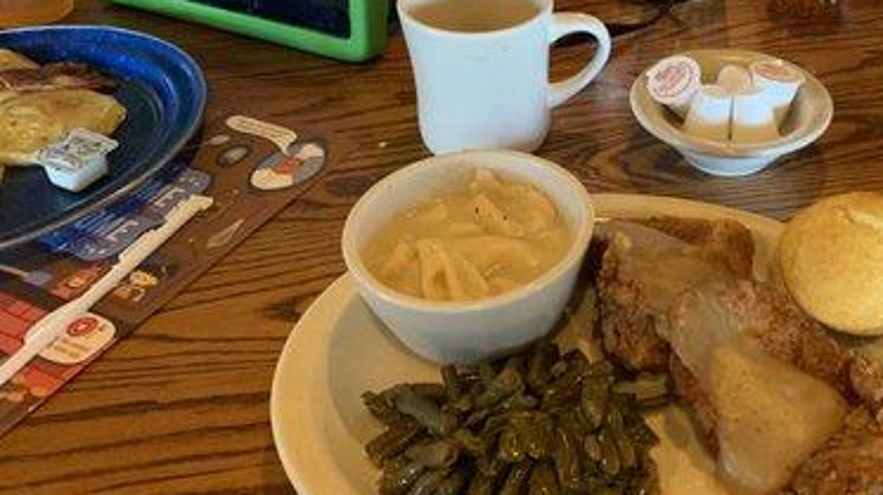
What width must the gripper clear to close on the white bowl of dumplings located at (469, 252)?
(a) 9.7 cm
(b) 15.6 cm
a
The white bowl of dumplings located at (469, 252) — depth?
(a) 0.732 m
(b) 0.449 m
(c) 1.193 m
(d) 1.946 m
a
